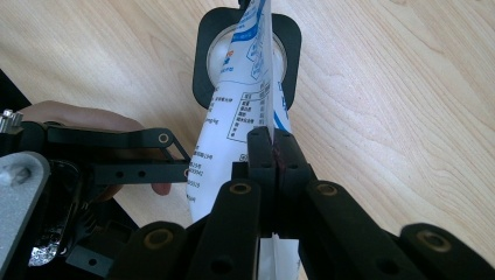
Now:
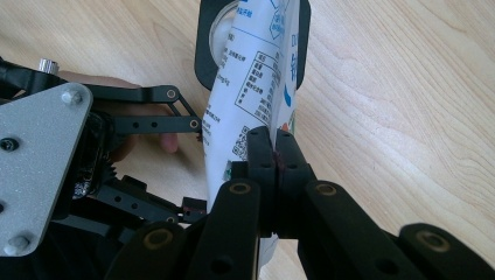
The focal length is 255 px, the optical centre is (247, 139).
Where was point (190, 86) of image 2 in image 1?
[187, 99]
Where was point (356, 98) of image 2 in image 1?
[343, 112]
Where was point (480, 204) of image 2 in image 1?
[452, 211]
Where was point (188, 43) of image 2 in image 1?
[185, 57]
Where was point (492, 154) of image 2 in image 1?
[463, 166]
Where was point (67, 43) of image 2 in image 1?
[64, 53]
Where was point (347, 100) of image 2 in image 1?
[334, 114]
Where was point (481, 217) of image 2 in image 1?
[453, 223]
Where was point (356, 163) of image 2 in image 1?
[342, 173]
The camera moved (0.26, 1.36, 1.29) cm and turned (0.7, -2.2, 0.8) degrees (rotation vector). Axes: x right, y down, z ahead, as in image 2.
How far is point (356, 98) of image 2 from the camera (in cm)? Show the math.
Match in image 1: (343, 112)
Lens distortion: small
Without the rotation = (343, 112) rotated by (-0.7, 2.2, -0.8) degrees = (354, 113)
Disparity in y = 113 - 98 = 15 px
Pixels from centre = 113 - 139 = -26 px
Depth = (focal length * move down - pixels from centre * move ahead) / disparity = (255 * 1.36 - (-26) * 1.29) / 15 = (346.8 - (-33.54)) / 15 = 380.34 / 15 = 25.4 cm
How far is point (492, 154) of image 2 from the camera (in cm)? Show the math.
Match in image 1: (463, 166)
Lens distortion: small
Without the rotation = (463, 166) rotated by (-0.7, 2.2, -0.8) degrees = (481, 167)
Disparity in y = 167 - 154 = 13 px
Pixels from centre = 167 - 139 = 28 px
Depth = (focal length * move down - pixels from centre * move ahead) / disparity = (255 * 1.36 - 28 * 1.29) / 13 = (346.8 - 36.12) / 13 = 310.68 / 13 = 23.9 cm
